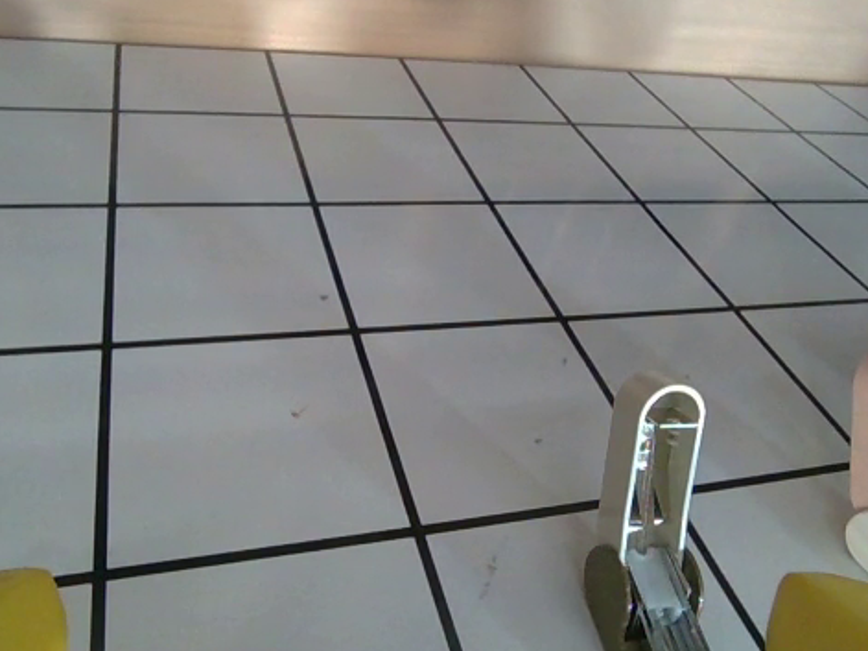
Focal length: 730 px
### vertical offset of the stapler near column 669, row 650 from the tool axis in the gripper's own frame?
It's 3.9 inches down.

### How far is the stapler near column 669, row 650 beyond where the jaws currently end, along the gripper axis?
3.1 inches more.

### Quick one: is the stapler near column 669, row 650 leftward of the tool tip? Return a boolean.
False

